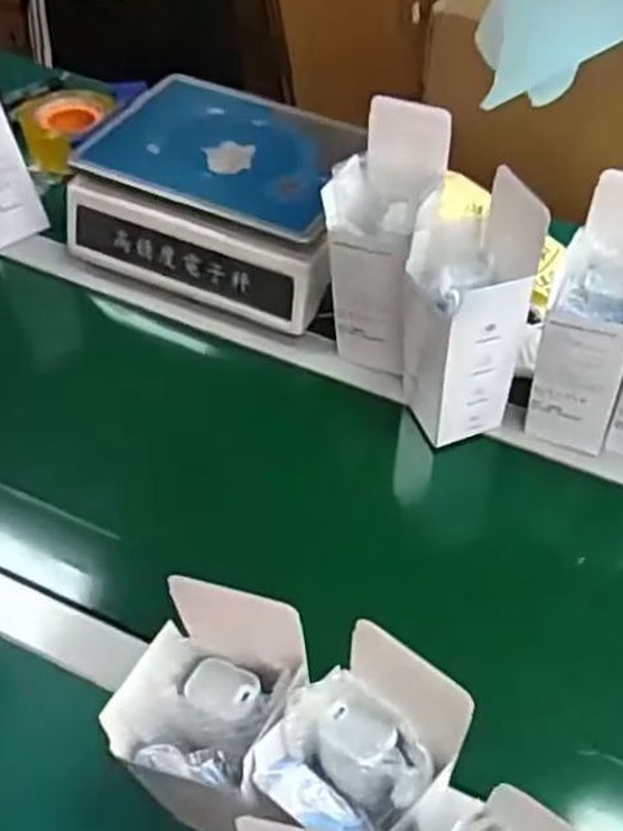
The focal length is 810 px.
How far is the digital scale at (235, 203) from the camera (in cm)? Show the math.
Opposite edges: (70, 161), (327, 239)
Actual size ≈ 28.5 cm
Size in the image = sqrt((327 - 70)^2 + (239 - 161)^2) = 269 px
Distance from the camera = focal length * actual size / size in the image = 810 * 28.5 / 269 = 85.8 cm
